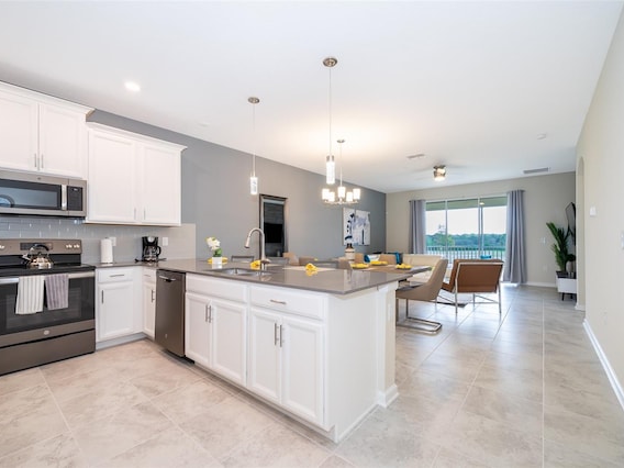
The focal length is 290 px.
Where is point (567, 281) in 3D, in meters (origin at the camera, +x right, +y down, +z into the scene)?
(4.66, 0.87, 5.42)

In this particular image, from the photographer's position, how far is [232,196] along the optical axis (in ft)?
16.0

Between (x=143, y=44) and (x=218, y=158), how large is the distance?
2.40 metres

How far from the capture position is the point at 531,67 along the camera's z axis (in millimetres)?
2654

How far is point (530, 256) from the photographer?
7.39 metres

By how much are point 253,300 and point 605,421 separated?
2.36 meters

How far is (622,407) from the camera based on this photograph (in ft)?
6.59

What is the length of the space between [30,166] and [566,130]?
6424 millimetres

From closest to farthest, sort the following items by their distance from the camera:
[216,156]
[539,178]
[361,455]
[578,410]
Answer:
1. [361,455]
2. [578,410]
3. [216,156]
4. [539,178]

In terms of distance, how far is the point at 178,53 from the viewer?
242 cm

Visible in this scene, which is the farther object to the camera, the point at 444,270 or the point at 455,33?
the point at 444,270

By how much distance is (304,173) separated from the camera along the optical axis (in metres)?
6.41

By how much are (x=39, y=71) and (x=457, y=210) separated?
895 centimetres

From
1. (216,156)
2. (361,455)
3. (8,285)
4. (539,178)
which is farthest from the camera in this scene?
(539,178)

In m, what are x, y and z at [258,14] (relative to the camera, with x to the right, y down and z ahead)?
(-0.37, -1.50, 2.01)

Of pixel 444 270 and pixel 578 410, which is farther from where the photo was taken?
pixel 444 270

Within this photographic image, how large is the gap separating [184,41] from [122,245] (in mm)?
2508

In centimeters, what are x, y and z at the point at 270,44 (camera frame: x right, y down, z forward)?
(-33, -150, 231)

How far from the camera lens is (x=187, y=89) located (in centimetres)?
301

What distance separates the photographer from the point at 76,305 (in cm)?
279

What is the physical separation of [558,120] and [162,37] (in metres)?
4.61

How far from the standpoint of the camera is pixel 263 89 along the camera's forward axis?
3.01 metres

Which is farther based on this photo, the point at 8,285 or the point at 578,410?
the point at 8,285
